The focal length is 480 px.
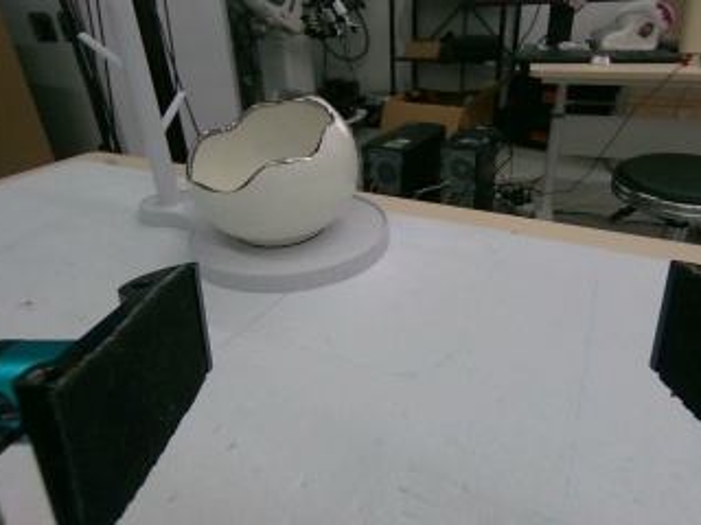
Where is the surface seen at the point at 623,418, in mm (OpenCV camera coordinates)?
(133, 77, 224)

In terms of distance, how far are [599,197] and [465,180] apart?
0.735 metres

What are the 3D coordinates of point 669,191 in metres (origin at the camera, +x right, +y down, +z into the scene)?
(0.661, -0.148, 0.943)

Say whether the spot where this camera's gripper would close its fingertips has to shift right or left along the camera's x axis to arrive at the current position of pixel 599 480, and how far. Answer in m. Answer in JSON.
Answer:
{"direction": "right", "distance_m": 0.091}

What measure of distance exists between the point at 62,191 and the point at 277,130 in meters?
0.302

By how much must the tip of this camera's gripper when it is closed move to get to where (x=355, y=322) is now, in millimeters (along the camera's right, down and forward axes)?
(-11, 32, 196)

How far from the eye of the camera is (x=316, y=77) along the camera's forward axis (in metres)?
3.183

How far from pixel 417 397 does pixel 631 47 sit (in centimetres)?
158.3

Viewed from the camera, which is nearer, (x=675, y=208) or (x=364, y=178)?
(x=675, y=208)

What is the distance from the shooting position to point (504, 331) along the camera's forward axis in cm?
28.9

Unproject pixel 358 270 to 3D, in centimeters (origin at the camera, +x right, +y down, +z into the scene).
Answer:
(0.6, 0.6, 35.8)

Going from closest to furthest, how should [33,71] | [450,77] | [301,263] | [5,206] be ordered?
[301,263] → [5,206] → [33,71] → [450,77]

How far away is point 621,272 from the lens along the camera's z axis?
33.7 centimetres

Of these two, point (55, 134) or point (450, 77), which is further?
point (450, 77)

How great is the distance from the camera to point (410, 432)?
0.749 feet

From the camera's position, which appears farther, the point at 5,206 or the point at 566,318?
the point at 5,206

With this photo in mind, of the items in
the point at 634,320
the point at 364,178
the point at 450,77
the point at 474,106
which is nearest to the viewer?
the point at 634,320

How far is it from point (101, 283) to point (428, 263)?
24.8 cm

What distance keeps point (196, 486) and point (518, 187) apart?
1.996m

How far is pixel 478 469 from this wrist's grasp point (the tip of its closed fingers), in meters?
0.135

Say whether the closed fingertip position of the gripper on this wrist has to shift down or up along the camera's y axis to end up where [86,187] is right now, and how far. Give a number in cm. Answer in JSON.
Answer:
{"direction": "up", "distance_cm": 9.4}

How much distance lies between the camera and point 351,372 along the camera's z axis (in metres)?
0.268

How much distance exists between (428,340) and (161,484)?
0.158m

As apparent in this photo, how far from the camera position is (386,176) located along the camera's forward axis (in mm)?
1661

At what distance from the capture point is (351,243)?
37.2 cm

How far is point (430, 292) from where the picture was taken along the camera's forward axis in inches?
13.03

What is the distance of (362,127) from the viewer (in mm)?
3028
